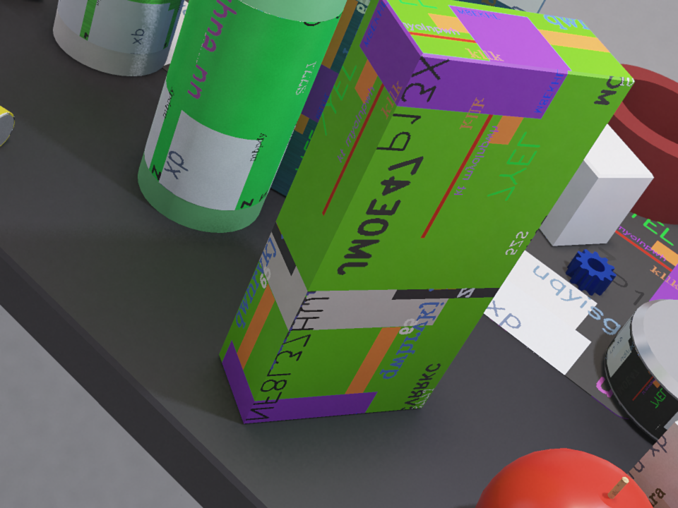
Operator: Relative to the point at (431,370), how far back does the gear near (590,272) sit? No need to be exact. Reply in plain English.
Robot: The gear near (590,272) is farther by 127 mm.
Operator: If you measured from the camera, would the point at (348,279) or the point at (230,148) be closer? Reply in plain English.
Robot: Closer: the point at (348,279)
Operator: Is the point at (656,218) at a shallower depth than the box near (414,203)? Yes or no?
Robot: no
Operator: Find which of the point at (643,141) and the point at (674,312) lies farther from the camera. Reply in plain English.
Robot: It would be the point at (643,141).
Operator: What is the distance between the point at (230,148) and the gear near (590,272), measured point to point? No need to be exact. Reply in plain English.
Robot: Close to 224 mm.
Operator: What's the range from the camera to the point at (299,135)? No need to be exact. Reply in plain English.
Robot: Estimated at 507 mm.
